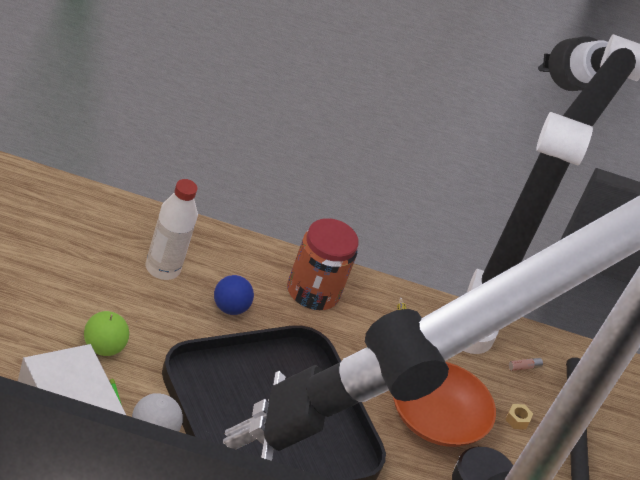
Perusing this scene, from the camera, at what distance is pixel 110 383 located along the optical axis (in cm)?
270.7

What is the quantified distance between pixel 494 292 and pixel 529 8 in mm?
2986

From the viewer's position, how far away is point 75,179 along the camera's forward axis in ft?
9.73

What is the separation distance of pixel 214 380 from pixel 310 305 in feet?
0.69

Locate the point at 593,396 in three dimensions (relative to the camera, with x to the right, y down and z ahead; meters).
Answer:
(0.328, 0.188, 2.409)

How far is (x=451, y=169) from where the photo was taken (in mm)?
4501

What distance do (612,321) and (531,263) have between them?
0.861 feet

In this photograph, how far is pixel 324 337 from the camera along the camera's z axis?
2.84 meters

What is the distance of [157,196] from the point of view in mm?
4200

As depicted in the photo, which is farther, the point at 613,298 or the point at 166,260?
the point at 613,298

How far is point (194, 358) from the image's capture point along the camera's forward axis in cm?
277.9

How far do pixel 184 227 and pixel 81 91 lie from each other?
5.345 ft

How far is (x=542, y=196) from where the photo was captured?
8.849 ft

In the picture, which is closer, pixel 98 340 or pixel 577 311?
pixel 98 340

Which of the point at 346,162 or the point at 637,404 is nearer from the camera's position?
the point at 637,404

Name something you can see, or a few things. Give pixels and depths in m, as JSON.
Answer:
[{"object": "bottle", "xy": [173, 232], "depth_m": 2.805}, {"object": "jar", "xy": [323, 264], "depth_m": 2.834}]

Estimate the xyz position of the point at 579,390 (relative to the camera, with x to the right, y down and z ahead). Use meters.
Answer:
(0.312, 0.181, 2.412)

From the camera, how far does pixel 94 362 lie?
262.0 cm
